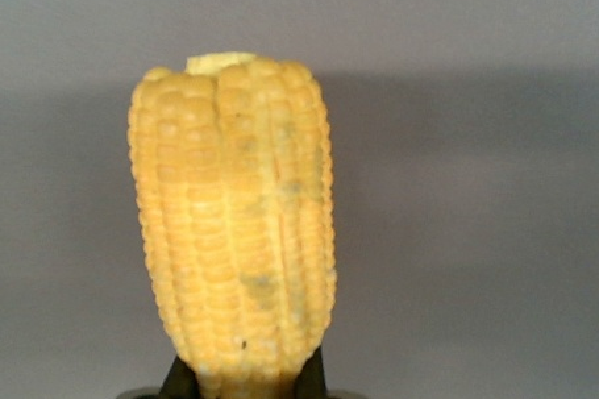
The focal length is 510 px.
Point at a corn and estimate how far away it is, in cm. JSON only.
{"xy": [229, 144], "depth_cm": 11.1}
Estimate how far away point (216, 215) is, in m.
0.113
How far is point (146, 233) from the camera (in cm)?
12.4
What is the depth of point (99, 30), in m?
0.181
